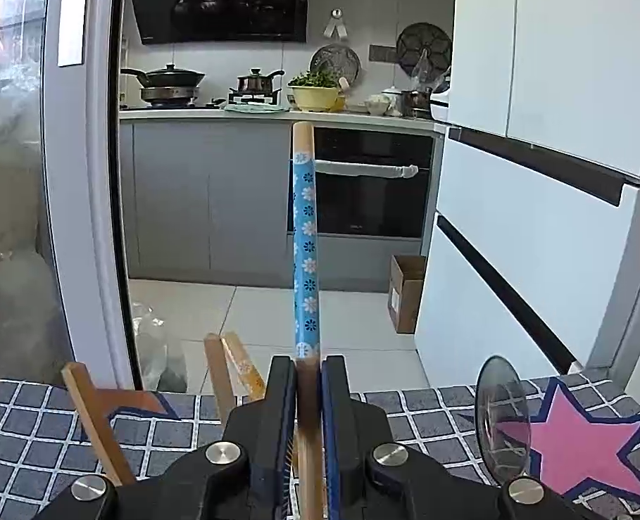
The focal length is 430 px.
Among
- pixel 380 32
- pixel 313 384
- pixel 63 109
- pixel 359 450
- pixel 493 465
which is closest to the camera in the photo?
pixel 359 450

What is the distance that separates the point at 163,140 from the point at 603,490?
71.59 inches

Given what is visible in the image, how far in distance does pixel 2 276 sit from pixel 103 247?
0.279m

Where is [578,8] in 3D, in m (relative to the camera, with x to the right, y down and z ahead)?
(0.419, -0.404, 0.522)

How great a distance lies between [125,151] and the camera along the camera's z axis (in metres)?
1.701

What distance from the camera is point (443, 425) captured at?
409mm

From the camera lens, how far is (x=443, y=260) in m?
1.262

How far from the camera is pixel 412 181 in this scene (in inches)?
70.98

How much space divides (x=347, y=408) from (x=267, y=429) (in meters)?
0.019

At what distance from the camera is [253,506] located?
6.9cm

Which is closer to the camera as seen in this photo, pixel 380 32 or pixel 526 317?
pixel 526 317

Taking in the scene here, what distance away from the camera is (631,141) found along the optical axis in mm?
449

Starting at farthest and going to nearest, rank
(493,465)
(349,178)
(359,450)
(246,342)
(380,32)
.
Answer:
(380,32), (349,178), (246,342), (493,465), (359,450)

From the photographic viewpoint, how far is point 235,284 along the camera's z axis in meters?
1.940

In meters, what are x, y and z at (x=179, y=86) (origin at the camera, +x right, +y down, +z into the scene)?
(-0.641, -0.793, 1.805)

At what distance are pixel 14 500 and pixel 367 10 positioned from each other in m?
2.335

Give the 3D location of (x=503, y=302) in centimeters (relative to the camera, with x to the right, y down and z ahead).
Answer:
(37.9, 8.9, 83.9)

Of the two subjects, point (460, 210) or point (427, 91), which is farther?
point (427, 91)

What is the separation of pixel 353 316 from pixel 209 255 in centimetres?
68.3

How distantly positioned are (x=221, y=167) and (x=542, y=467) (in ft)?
5.382

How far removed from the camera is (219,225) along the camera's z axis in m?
1.838

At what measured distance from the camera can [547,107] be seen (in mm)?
665

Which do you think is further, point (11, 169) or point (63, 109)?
point (11, 169)
